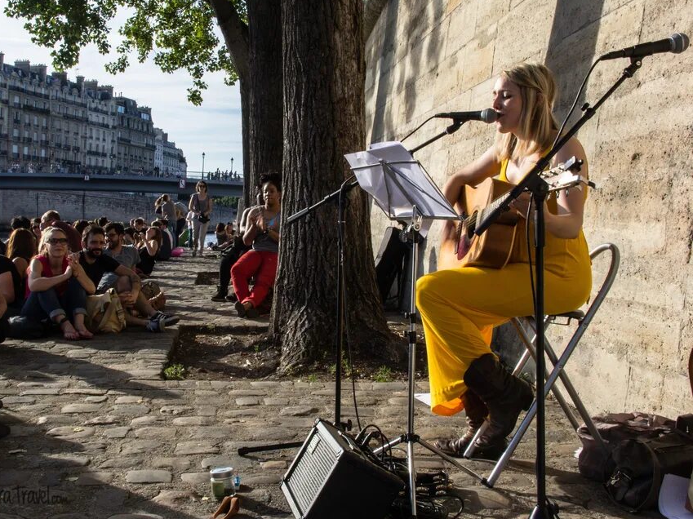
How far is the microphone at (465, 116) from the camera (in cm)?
324.8
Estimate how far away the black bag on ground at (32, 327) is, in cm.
733.6
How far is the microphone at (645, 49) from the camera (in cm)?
269.1
